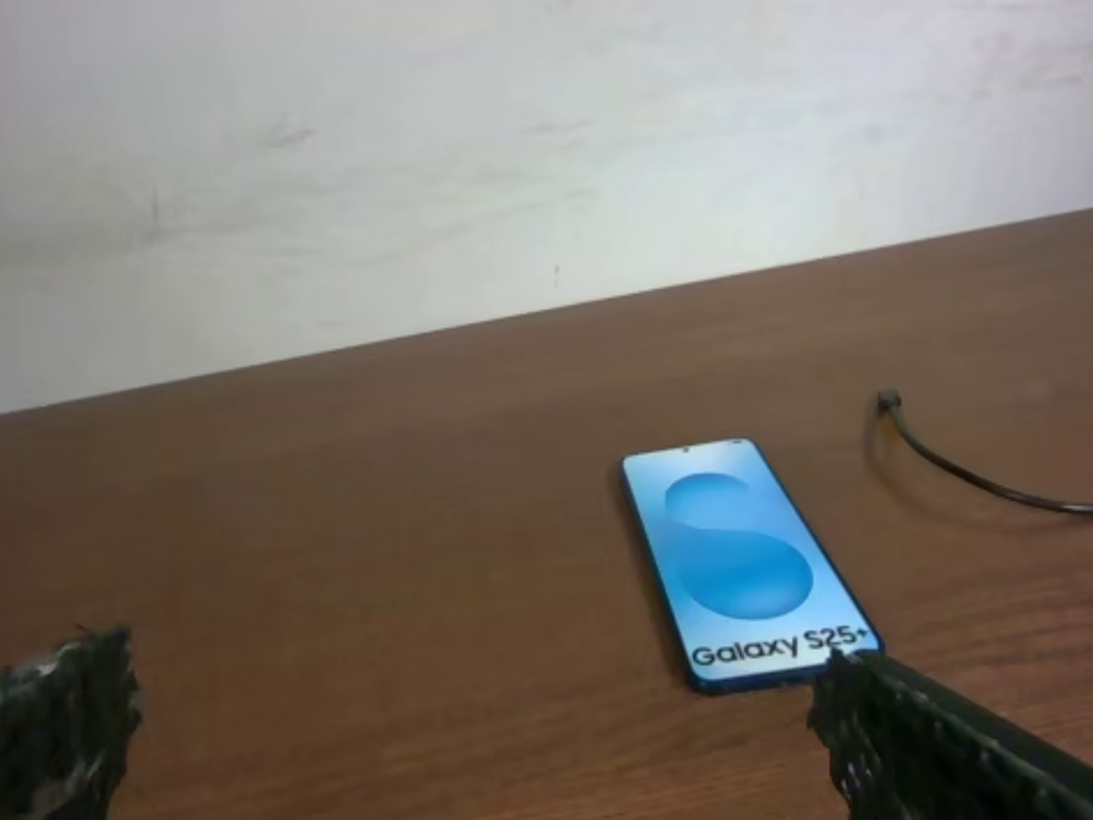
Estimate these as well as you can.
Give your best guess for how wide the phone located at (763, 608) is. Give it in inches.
3.0 inches
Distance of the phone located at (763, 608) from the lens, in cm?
31.0 centimeters
